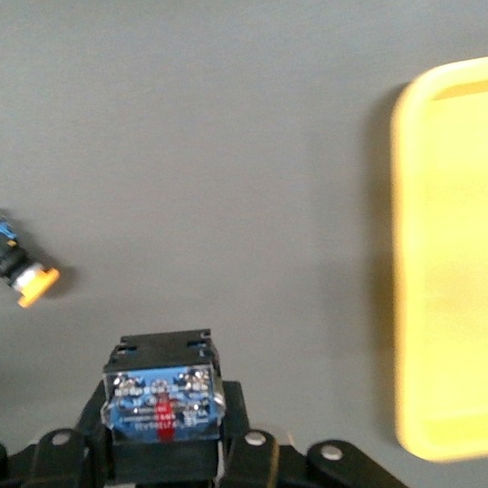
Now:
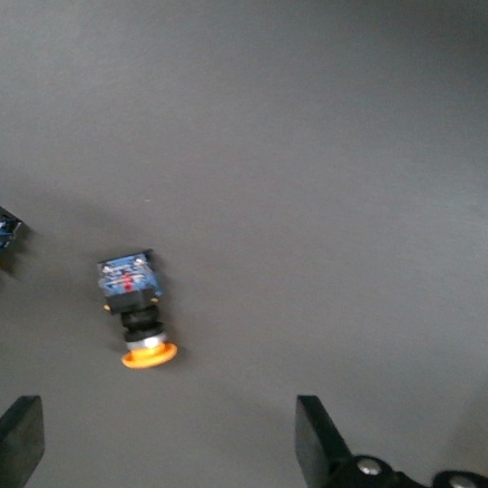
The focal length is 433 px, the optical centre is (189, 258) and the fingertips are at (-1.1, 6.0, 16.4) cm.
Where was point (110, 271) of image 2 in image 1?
out of view
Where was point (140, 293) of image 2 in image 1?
out of view
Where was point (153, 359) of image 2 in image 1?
[39, 288]
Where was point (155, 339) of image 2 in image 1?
[30, 272]
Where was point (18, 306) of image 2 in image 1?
out of view
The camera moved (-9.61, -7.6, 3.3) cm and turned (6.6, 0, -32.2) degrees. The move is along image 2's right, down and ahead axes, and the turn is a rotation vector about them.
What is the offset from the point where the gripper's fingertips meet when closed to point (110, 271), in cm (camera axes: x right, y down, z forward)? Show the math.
Same point in image 1: out of view, so can't triangulate
Depth by eye: about 29.7 cm
Right of the camera = (x - centre x) * depth / focal length = (110 - 189) * 29.7 / 433 = -5.4 cm
Down from the camera = (y - centre y) * depth / focal length = (271 - 258) * 29.7 / 433 = 0.9 cm
From the fingertips = (right, down, depth) - fingertips = (-5.4, 0.9, 29.7) - (-1.1, 6.0, 16.4) = (-4.3, -5.1, 13.3) cm
If I closed now, would that point be between the fingertips? no
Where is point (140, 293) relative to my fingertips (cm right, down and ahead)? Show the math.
Same point in image 1: out of view, so can't triangulate
Depth by eye: about 29.3 cm
Right of the camera = (x - centre x) * depth / focal length = (140 - 189) * 29.3 / 433 = -3.3 cm
Down from the camera = (y - centre y) * depth / focal length = (293 - 258) * 29.3 / 433 = 2.4 cm
From the fingertips = (right, down, depth) - fingertips = (-3.3, 2.4, 29.3) - (-1.1, 6.0, 16.4) = (-2.2, -3.6, 12.9) cm
If I closed now, would that point be between the fingertips? no
